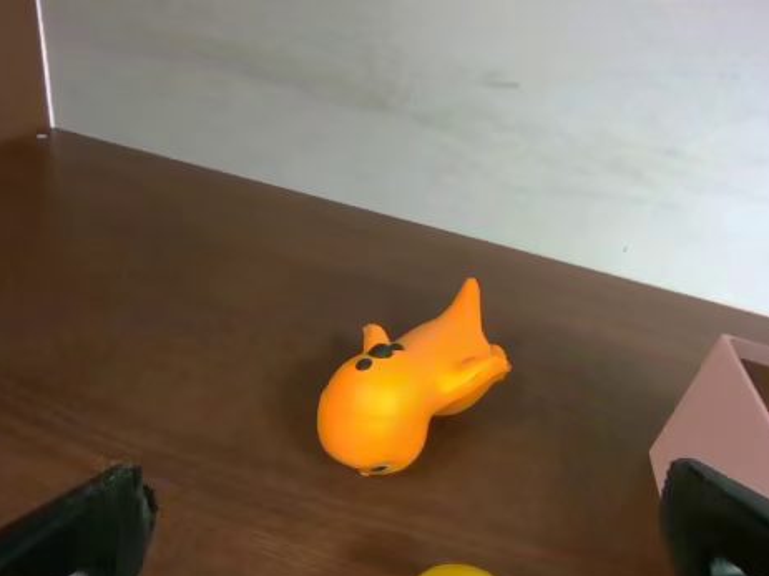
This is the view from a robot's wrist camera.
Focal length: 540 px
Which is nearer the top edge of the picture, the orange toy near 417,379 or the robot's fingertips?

The orange toy near 417,379 is closer to the top edge than the robot's fingertips.

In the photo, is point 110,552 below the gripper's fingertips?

Yes.

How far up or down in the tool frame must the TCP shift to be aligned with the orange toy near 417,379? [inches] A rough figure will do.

Move 4 in down.

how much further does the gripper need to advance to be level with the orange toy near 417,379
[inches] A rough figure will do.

The orange toy near 417,379 is 7 in ahead.

